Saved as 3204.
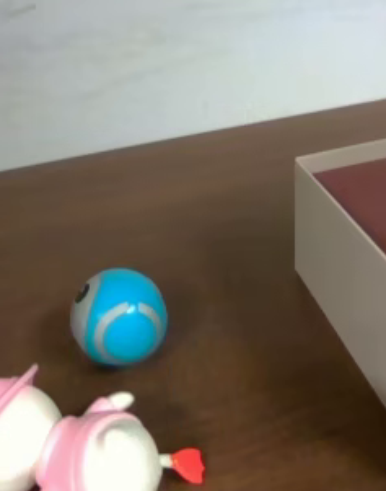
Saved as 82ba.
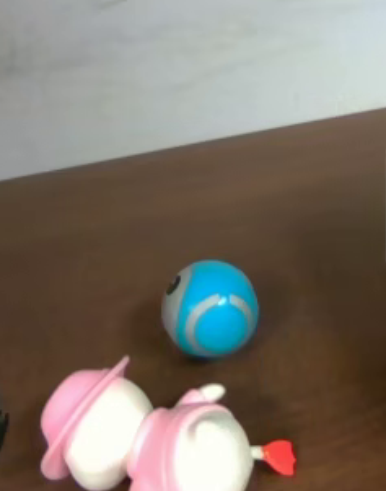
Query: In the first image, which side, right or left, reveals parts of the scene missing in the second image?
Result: right
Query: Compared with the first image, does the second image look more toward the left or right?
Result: left
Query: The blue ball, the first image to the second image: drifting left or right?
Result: right
